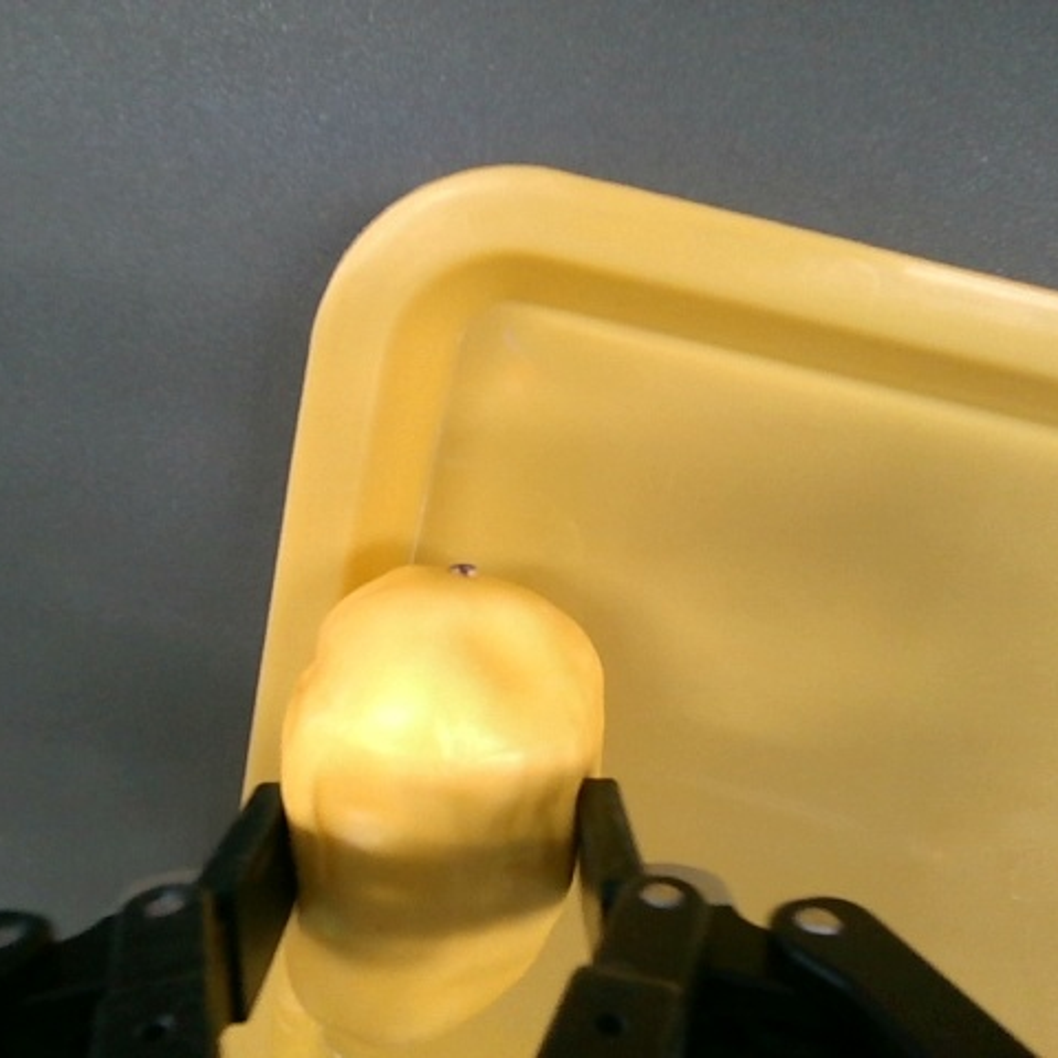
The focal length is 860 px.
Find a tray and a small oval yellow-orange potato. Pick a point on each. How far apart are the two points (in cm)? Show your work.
Tray: pixel (854, 497), depth ≈ 18.4 cm
Small oval yellow-orange potato: pixel (444, 726), depth ≈ 13.7 cm
Gap across the image ≈ 9.4 cm
Depth gap = 18.4 - 13.7 = 4.7 cm
Straight-line distance = √(gap across the image² + depth gap²) = √(9.4² + 4.7²) = 10.5 cm
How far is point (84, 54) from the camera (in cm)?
17.0
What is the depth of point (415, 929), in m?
0.143
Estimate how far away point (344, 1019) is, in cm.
14.9
